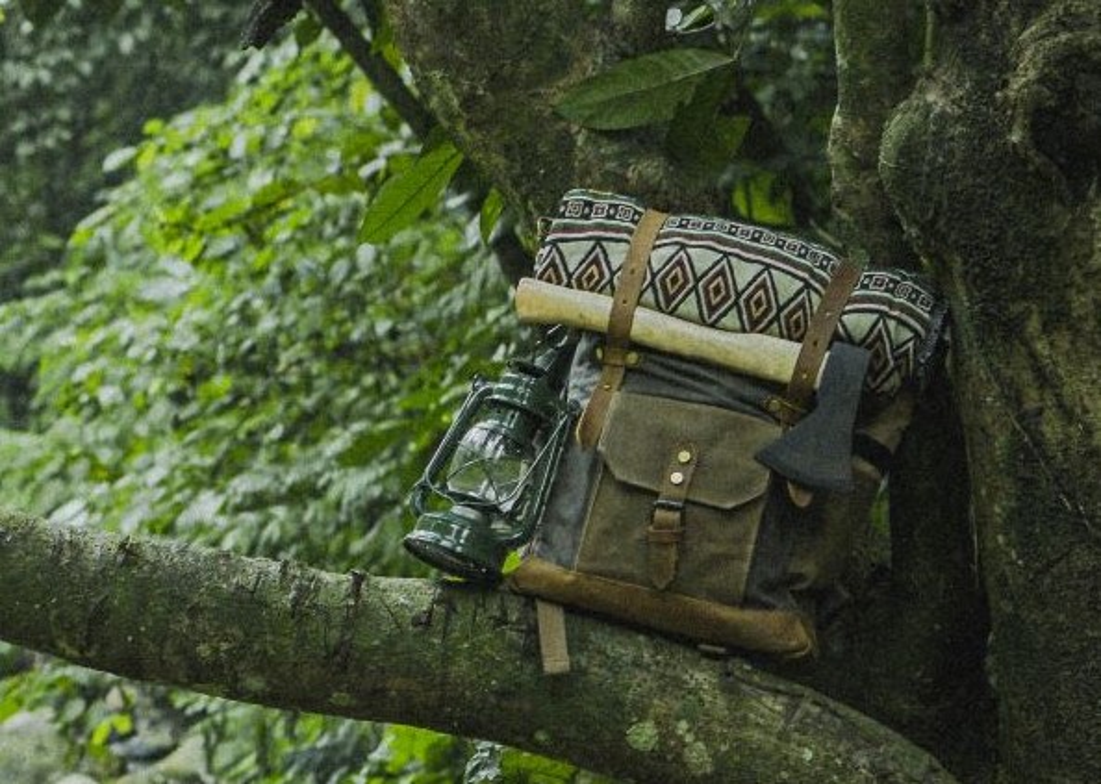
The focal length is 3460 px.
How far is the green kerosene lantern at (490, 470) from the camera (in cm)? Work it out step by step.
Endpoints: (575, 332), (436, 570)
Physical span ~ 27.7 cm
Span in pixels = sqrt((575 - 436)**2 + (570 - 332)**2) = 276 px
Depth = focal length * physical span / span in pixels = 3460 * 27.7 / 276 = 347.3 cm
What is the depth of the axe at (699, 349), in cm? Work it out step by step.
Endpoints: (514, 294), (857, 283)
Physical span ~ 33.9 cm
Span in pixels = sqrt((857 - 514)**2 + (294 - 283)**2) = 343 px
Depth = focal length * physical span / span in pixels = 3460 * 33.9 / 343 = 342.0 cm
